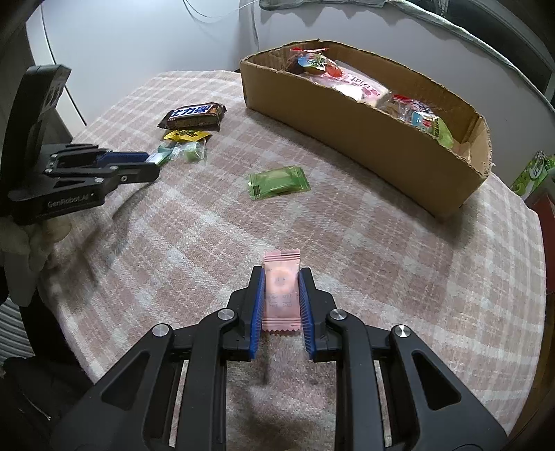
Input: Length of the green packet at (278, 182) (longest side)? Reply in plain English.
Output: Approximately 4.7 cm.
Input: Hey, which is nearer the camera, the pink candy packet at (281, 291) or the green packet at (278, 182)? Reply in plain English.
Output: The pink candy packet, I think.
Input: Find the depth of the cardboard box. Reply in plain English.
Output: The depth is 15.1 cm.
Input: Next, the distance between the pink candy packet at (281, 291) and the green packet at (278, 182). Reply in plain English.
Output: They're about 8.4 cm apart.
